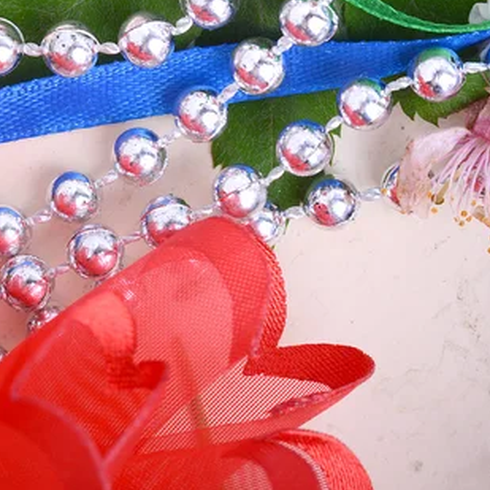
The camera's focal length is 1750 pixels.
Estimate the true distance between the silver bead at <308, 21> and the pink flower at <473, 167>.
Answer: Between the silver bead at <308, 21> and the pink flower at <473, 167>, the distance is 0.03m.
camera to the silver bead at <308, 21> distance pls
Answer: The z-distance from the camera to the silver bead at <308, 21> is 0.23m.
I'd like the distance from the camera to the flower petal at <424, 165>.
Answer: Relative to the camera, the flower petal at <424, 165> sits at a depth of 0.24m.
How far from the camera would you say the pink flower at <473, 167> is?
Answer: The picture puts the pink flower at <473, 167> at a depth of 0.24m.
